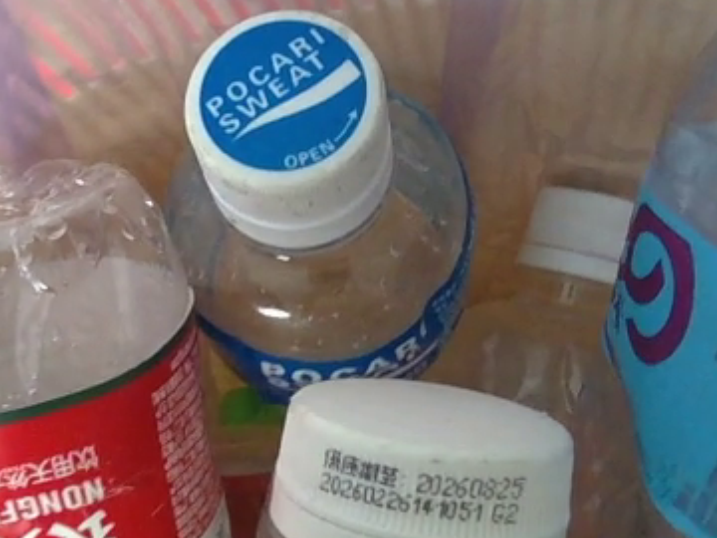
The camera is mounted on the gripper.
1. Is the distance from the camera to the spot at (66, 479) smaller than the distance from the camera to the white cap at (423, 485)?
no
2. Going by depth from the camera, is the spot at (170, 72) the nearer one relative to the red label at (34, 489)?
no
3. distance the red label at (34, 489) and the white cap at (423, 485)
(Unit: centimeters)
about 6.7 cm
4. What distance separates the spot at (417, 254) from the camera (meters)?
about 0.143 m
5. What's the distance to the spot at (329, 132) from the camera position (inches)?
about 4.5 in
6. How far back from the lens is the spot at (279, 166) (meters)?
about 0.113 m
